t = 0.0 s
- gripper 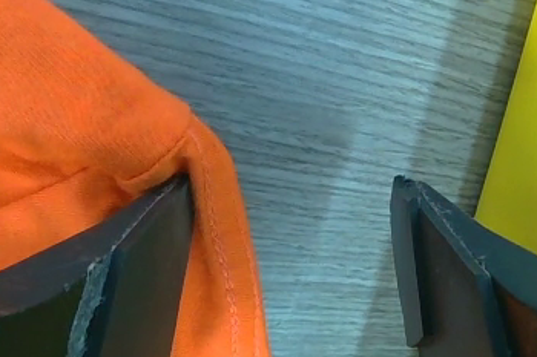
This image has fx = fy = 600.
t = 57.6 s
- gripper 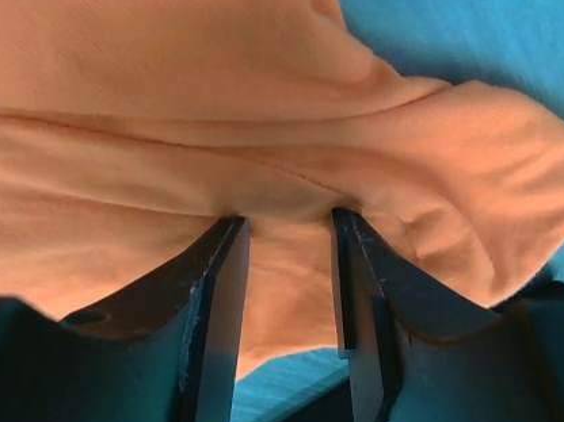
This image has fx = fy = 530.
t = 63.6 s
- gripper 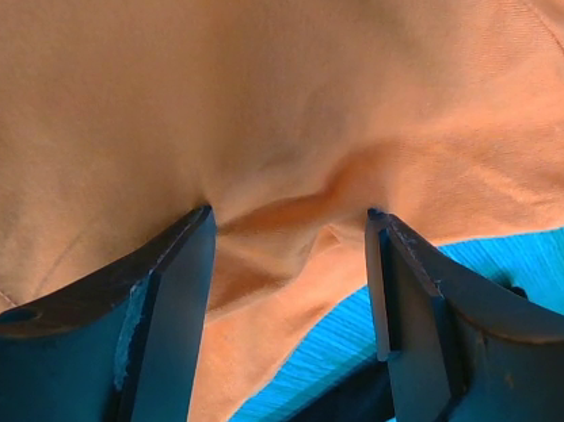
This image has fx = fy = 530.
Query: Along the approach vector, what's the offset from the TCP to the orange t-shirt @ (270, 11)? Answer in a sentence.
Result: In the pointing direction, the distance still to close between the jaws and the orange t-shirt @ (270, 11) is 1.9 cm.
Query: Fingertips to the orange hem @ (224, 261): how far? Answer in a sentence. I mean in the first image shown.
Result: Measured from the fingertips, the orange hem @ (224, 261) is 2.5 cm away.
